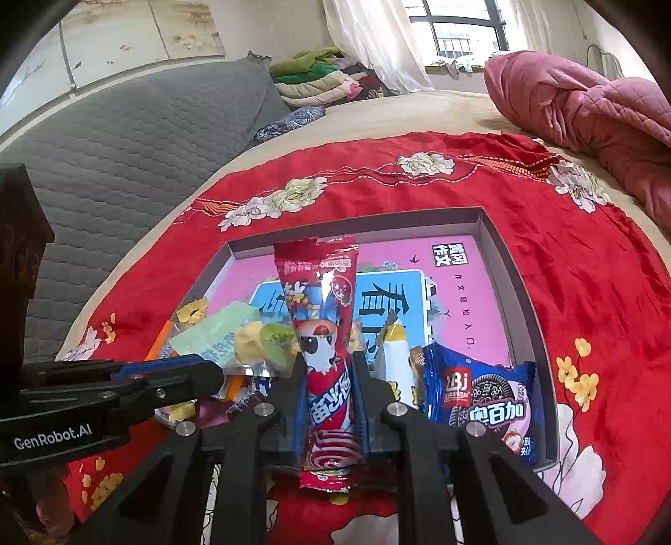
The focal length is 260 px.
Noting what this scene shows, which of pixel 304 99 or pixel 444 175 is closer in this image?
pixel 444 175

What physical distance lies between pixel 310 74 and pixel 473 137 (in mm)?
1538

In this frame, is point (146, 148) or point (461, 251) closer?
point (461, 251)

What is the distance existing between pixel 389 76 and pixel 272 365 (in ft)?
8.46

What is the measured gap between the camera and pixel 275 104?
4.444 ft

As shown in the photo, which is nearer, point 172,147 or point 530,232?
point 530,232

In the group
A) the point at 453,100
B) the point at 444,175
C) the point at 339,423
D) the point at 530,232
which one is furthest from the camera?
the point at 453,100

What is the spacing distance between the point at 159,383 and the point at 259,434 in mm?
58

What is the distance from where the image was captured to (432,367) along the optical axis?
0.11 m

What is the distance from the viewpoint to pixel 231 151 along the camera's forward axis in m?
0.98

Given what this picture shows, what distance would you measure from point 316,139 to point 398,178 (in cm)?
50.5

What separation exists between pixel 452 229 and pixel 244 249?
0.794 feet

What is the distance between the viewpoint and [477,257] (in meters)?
0.21

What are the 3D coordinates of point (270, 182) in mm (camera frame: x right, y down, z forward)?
(-134, -190, 507)

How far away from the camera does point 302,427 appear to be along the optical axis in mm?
70

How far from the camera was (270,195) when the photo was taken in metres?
0.45

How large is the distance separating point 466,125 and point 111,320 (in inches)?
35.63

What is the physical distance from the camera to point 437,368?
0.366 ft

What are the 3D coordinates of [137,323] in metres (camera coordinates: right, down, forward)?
(-0.281, 0.066, 0.281)

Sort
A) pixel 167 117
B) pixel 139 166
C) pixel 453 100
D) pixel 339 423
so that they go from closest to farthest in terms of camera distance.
pixel 339 423, pixel 139 166, pixel 167 117, pixel 453 100

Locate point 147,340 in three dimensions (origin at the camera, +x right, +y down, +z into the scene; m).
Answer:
(-0.235, 0.080, 0.252)

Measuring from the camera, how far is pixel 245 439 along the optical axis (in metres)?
0.06

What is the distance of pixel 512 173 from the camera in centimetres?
30.2
